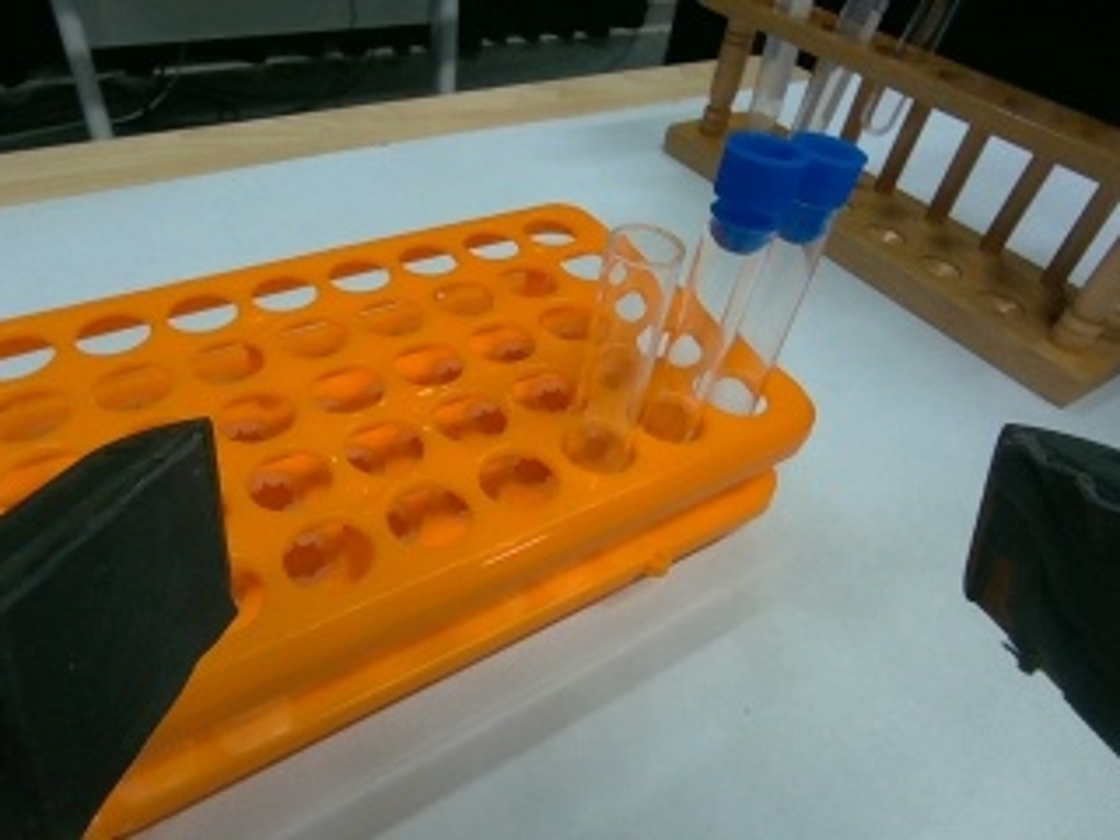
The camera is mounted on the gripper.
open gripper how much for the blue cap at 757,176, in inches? 0.6
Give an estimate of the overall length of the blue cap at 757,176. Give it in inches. 0.9
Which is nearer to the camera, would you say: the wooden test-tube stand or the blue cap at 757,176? blue cap
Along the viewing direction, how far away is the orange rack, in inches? 7.7
